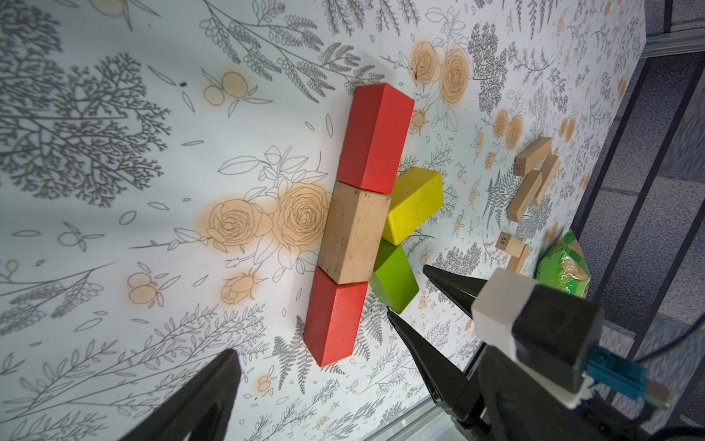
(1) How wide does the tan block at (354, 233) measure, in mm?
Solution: 38 mm
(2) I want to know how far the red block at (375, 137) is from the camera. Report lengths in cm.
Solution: 14.6 cm
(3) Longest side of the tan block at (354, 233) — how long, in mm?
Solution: 59 mm
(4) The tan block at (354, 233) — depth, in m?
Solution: 0.156 m
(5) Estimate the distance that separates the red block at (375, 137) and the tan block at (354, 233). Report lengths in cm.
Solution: 5.6 cm
